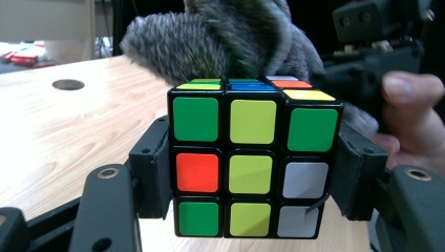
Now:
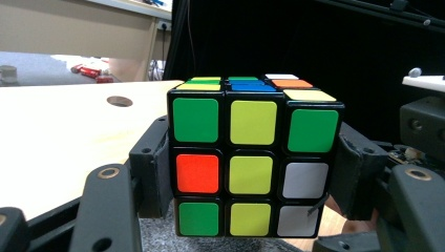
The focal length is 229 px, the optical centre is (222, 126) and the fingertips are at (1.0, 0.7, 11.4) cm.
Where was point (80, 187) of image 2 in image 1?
[46, 180]
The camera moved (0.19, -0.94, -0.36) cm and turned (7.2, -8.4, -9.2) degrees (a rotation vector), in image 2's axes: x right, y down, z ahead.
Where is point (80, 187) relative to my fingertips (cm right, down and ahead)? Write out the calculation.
In image 1: (46, 180)
Lens distortion: small
With the camera's turn undone = (46, 180) rotated by (-7.2, 8.4, 9.2) degrees = (82, 180)
Shift in y = 180 − 187 = -7 px, too small to triangulate
Estimated depth ≈ 25.3 cm
Right of the camera ≈ -15.9 cm
Down from the camera ≈ 6.8 cm
Offset = (right, down, depth) − fingertips = (-15.9, 6.8, 25.3) − (1.0, 0.7, 11.4) = (-16.9, 6.1, 13.9) cm
Between the fingers? no
